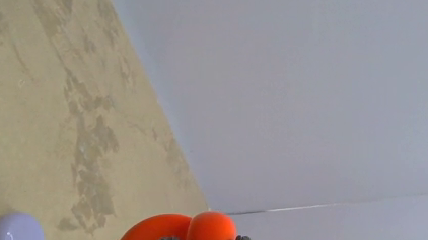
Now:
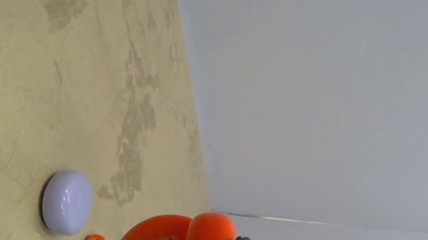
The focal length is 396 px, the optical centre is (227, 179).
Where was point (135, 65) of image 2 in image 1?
[77, 91]
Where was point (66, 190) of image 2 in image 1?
[9, 234]
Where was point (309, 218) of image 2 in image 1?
[309, 202]
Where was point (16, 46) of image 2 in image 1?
out of view
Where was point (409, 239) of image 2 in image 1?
[414, 204]
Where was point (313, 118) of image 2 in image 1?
[286, 104]
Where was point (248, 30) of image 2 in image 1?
[198, 30]
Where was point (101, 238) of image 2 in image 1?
out of view
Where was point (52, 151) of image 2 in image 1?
out of view
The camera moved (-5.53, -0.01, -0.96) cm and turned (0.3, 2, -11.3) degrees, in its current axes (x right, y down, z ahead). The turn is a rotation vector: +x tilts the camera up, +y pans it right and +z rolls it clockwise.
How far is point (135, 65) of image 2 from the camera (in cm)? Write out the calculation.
Match in image 1: (77, 91)
Lens distortion: small
Without the rotation = (77, 91) rotated by (-0.3, -2, 11.3) degrees = (82, 63)
Parallax in x = 82 - 135 = -53 px
Pixels from centre = 82 - 227 = -145 px
Depth = (focal length · move right - pixels from centre · move ahead) / parallax = (396 · (-5.53) - (-145) · (-0.96)) / (-53) = (-2189.88 - 139.2) / (-53) = -2329.08 / (-53) = 43.9 cm
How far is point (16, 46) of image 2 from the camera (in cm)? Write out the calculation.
Match in image 1: out of view, so can't triangulate
Estimated depth ≈ 24.2 cm
